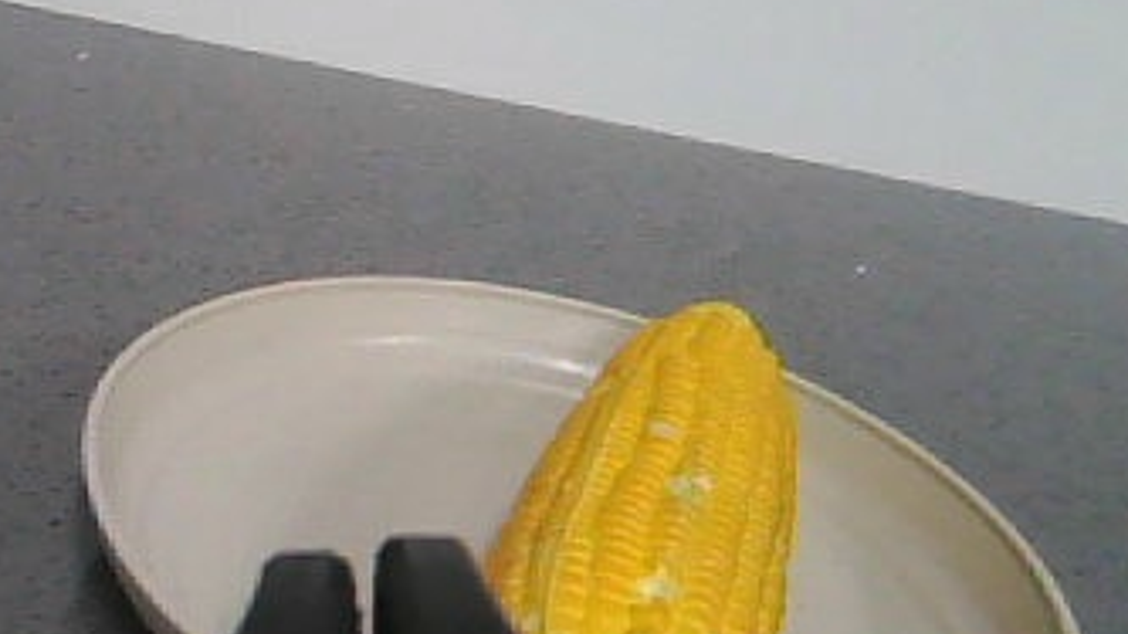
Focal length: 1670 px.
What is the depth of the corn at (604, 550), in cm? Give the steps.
True span ≈ 5.6 cm
Opposite edges: (499, 533), (783, 580)
Apparent span = √((783 - 499)² + (580 - 533)²) = 288 px
Distance from the camera = focal length · true span / apparent span = 1670 · 5.6 / 288 = 32.5 cm
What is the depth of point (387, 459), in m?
0.40
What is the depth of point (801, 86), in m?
0.72
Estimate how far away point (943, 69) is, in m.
0.70
